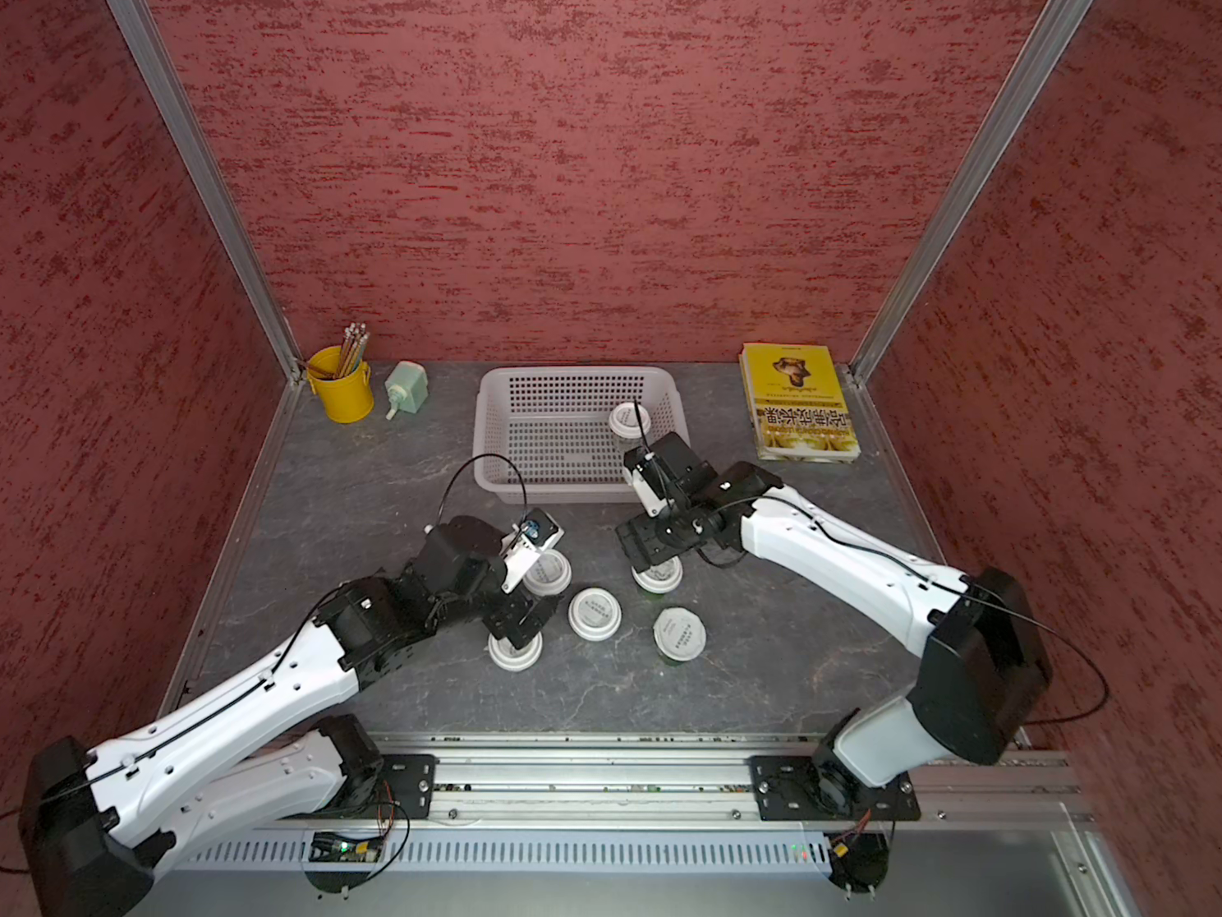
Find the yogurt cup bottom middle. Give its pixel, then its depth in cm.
(594, 614), 83.7 cm
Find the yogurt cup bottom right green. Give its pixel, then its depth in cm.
(679, 633), 82.2 cm
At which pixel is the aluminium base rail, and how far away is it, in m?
(975, 785), 0.776 m
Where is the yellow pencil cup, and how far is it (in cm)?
(347, 398), 110.1 cm
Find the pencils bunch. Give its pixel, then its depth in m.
(354, 340), 1.036 m
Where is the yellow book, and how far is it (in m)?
(796, 397), 1.145 m
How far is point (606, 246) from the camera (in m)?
1.05
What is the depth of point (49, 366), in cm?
65.9
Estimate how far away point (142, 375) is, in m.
0.81
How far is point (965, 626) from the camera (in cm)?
43.4
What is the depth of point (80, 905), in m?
0.40
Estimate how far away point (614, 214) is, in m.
0.99
